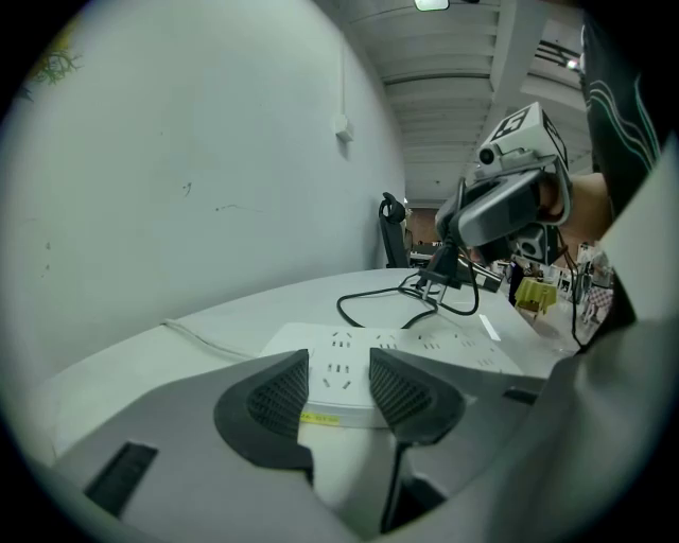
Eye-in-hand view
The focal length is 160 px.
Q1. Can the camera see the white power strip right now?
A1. yep

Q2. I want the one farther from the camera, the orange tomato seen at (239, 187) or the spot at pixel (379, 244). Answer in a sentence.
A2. I can't spot any orange tomato.

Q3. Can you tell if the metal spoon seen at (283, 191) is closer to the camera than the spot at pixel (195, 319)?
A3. I don't see the metal spoon anywhere in the frame.

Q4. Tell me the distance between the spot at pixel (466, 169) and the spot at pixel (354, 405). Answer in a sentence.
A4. It's about 4218 millimetres.

